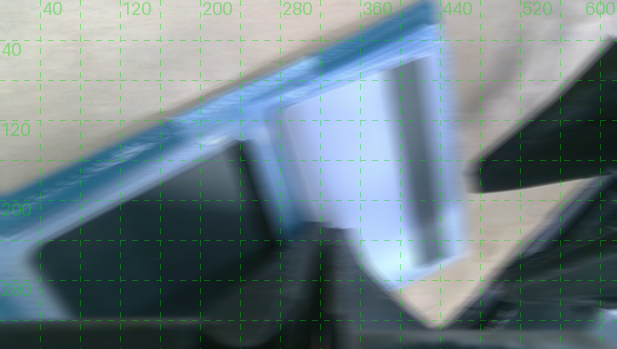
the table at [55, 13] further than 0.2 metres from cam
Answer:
No
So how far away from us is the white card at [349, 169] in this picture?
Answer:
0.146 metres
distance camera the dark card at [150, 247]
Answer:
0.119 metres
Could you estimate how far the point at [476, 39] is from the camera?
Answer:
0.182 metres
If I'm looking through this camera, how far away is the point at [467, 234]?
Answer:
0.222 metres
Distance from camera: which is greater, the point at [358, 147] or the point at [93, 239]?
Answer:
The point at [358, 147]
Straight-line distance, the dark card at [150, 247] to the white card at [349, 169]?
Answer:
0.063 metres
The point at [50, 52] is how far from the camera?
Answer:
0.098 metres
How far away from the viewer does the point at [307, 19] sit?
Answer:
0.132 metres
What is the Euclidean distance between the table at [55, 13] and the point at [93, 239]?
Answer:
0.051 metres
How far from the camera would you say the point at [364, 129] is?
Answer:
0.142 metres
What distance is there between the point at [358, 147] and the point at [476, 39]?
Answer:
0.082 metres
